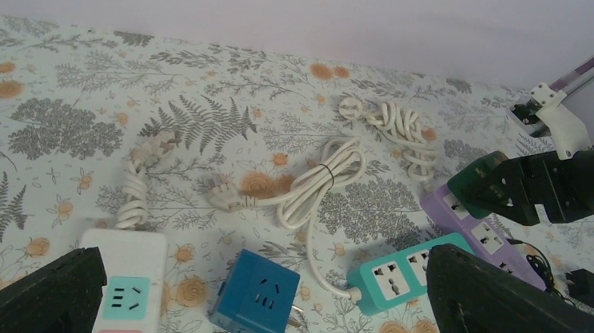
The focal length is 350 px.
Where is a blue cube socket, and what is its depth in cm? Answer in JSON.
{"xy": [256, 295], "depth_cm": 29.5}
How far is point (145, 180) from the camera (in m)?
0.397
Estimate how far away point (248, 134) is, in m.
0.473
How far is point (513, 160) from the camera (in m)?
0.358
